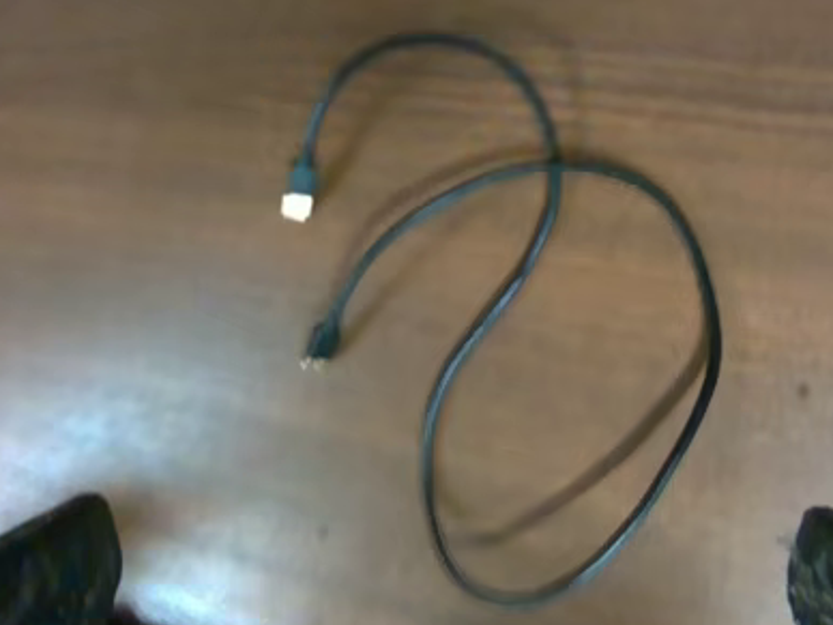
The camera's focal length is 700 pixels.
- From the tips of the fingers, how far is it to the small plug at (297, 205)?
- Approximately 30.7 cm
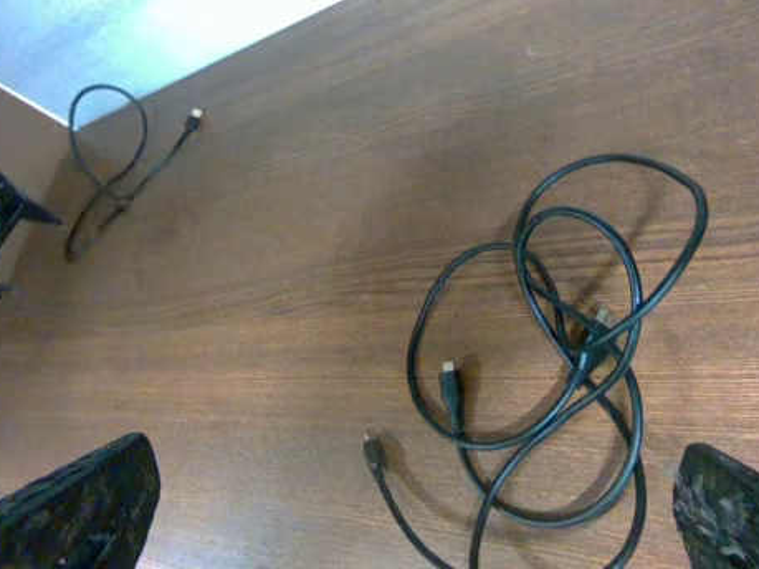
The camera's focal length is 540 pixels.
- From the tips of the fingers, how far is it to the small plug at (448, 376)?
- Approximately 28.3 cm
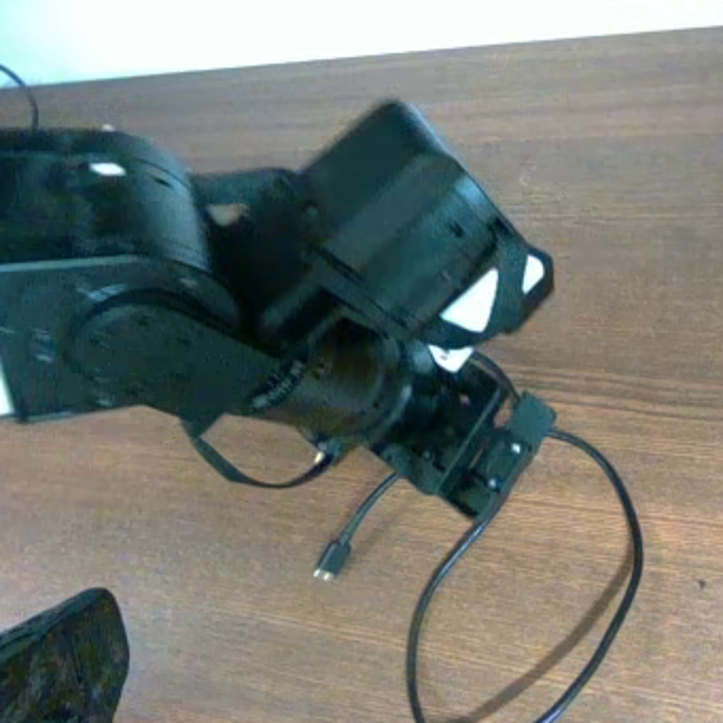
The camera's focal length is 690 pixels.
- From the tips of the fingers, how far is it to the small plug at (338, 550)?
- Approximately 37.8 cm
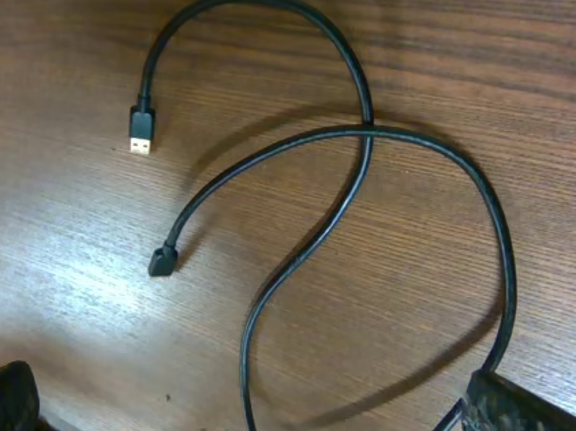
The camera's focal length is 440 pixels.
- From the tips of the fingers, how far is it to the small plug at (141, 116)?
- Approximately 21.9 cm
